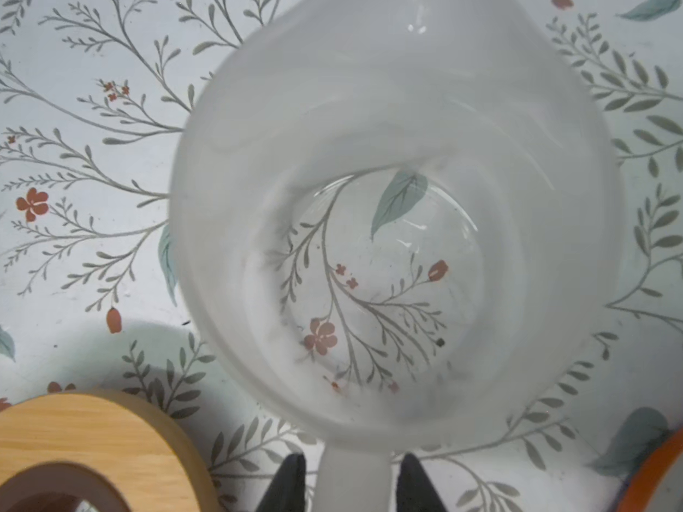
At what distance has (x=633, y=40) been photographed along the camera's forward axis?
15.2 cm

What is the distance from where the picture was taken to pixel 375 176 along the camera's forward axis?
152 mm

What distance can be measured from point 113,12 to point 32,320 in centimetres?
13.7

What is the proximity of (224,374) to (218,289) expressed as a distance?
3.1 centimetres

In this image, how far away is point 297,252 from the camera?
0.15 metres

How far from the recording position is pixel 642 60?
0.491 ft

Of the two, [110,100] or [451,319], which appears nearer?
[451,319]

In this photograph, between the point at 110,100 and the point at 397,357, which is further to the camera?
the point at 110,100

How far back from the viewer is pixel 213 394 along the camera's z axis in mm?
141

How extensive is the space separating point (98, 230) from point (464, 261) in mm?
153

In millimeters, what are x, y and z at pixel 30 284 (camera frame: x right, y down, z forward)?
(-131, 12, 159)

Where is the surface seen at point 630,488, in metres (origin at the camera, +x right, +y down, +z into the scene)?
(0.097, 0.073, 0.119)

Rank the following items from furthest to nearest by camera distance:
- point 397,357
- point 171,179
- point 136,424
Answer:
point 171,179 > point 397,357 > point 136,424

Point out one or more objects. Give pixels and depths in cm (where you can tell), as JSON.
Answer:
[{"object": "frosted white pitcher", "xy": [391, 201], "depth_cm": 15.0}, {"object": "wooden ring", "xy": [73, 444]}, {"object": "floral table", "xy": [16, 88], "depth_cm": 17.8}]

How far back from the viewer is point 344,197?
152 mm

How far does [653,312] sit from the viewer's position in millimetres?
131

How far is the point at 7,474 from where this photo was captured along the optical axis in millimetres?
118

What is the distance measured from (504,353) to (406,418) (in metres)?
0.04
